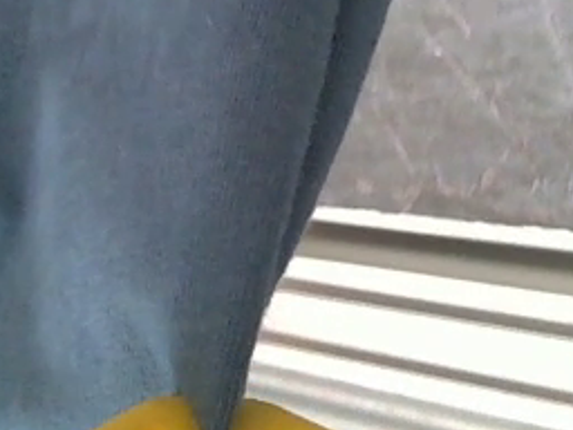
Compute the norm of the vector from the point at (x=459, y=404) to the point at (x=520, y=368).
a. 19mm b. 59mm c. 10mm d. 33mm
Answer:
d.
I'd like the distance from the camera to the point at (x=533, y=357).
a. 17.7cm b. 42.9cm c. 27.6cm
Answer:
c.
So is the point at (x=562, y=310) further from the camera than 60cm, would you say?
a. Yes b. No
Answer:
b.
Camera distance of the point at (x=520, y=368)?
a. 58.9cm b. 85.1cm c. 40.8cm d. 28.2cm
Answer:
d.
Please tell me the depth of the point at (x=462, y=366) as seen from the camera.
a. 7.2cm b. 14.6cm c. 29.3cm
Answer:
c.
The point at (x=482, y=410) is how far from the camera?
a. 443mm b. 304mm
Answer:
b.
